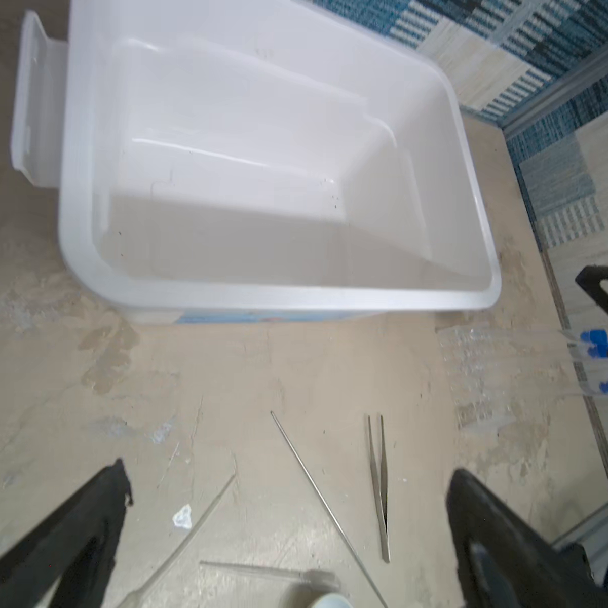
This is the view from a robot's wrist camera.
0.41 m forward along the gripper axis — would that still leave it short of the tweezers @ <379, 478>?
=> nope
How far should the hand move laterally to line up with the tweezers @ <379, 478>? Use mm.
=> Roughly 109 mm to the right for the tweezers @ <379, 478>.
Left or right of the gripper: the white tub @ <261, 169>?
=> From what I can see, left.
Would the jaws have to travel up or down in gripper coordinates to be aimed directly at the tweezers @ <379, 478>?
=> For pointing at the tweezers @ <379, 478>, the required vertical shift in the gripper frame is down.
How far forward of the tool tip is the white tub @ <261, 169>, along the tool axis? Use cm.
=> 37.8 cm from the fingertips.
